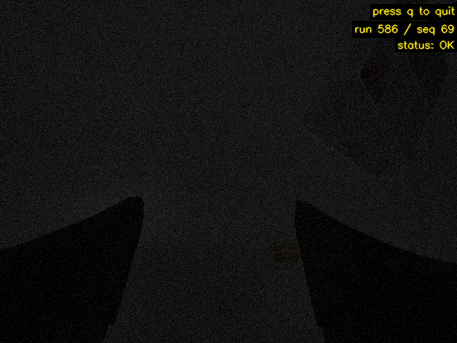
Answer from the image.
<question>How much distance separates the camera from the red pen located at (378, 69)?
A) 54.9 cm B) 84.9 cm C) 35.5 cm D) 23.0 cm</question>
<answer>C)</answer>
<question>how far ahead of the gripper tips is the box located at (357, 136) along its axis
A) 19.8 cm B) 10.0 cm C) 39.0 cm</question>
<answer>A)</answer>
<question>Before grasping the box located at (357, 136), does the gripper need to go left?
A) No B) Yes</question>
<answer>A)</answer>
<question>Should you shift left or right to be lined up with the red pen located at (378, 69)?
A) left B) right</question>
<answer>B)</answer>
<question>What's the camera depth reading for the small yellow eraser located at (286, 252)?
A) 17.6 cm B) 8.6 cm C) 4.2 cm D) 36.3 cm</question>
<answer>D)</answer>
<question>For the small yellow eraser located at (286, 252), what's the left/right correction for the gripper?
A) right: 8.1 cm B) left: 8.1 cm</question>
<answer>A)</answer>
